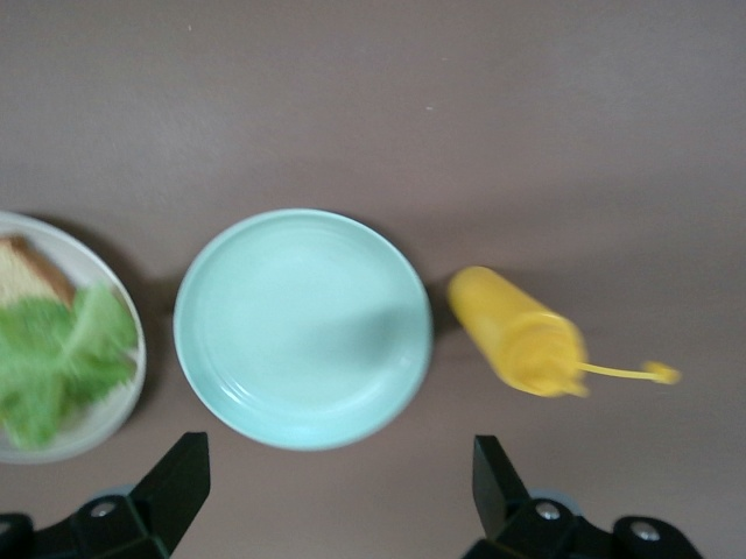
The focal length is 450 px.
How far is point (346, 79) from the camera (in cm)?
33.7
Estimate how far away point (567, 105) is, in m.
0.351
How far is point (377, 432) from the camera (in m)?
0.409
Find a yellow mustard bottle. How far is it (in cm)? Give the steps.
Location: (532, 346)
Endpoints: (530, 392), (569, 321)
Apparent span = sqrt((569 - 530)^2 + (392 - 321)^2) = 81 px
True span: about 4.4 cm
Distance from the camera = focal length * true span / apparent span = 450 * 4.4 / 81 = 24.4 cm
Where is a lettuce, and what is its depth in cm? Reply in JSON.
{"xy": [63, 355], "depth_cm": 32.7}
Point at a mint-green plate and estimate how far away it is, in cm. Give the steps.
Location: (304, 325)
Endpoints: (175, 329), (431, 329)
Apparent span = 431 - 175 = 256 px
True span: about 19.9 cm
Distance from the camera = focal length * true span / apparent span = 450 * 19.9 / 256 = 35.0 cm
